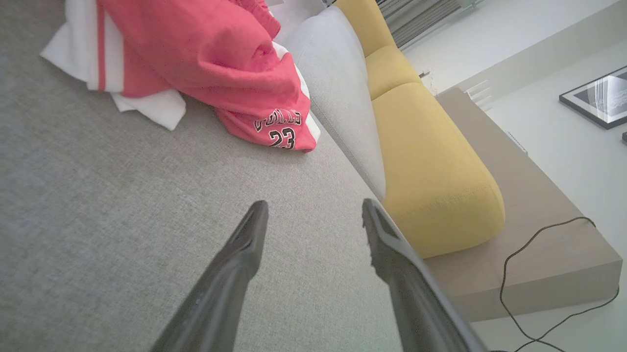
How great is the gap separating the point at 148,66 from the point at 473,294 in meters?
1.061

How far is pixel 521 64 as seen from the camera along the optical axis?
163.3cm

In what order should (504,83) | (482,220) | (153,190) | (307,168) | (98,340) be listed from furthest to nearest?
(504,83), (482,220), (307,168), (153,190), (98,340)

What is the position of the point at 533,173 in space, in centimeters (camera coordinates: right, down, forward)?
(93.0, -5.6, 98.3)

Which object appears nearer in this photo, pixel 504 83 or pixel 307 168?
pixel 307 168

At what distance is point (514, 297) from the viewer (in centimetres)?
81.5

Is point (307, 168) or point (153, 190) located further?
point (307, 168)

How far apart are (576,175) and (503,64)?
1.003m

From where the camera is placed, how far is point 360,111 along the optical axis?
88.5 centimetres

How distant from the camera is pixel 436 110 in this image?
122.1 cm

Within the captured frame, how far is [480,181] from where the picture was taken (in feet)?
2.557

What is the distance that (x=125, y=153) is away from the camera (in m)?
0.147

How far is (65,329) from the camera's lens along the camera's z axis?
105 mm

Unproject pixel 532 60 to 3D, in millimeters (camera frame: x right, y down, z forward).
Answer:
(1541, -892, 1606)

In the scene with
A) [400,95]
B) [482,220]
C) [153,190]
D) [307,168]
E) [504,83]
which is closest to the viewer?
[153,190]

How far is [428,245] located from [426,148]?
0.397m

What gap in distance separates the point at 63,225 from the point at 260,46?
166 millimetres

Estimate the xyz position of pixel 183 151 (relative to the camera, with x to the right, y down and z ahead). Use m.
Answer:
(-0.099, -0.026, 0.180)

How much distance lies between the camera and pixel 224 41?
0.456 feet

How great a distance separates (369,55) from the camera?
258.3 centimetres

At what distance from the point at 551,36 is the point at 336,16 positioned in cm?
149.0

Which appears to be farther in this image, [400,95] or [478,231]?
[400,95]

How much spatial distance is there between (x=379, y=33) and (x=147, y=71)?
2.966m
